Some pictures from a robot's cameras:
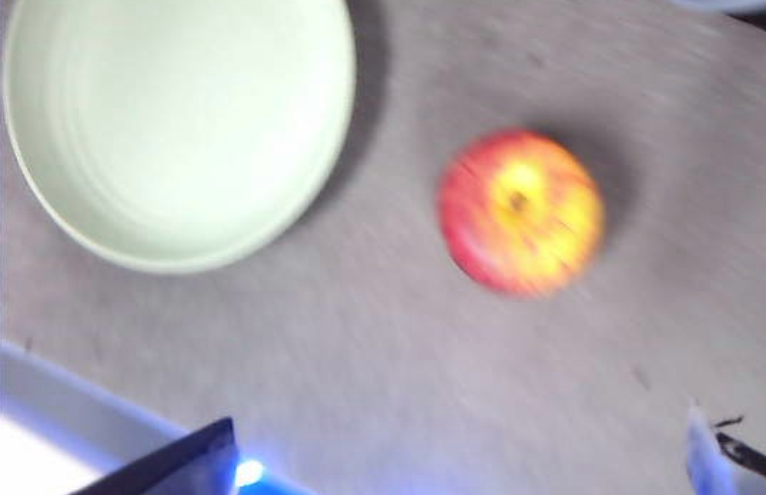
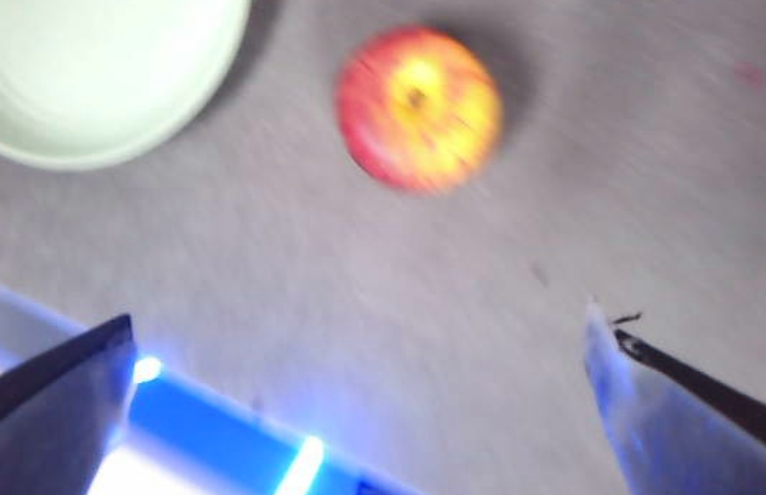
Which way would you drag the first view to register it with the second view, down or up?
Up.
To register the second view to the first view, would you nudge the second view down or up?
Down.
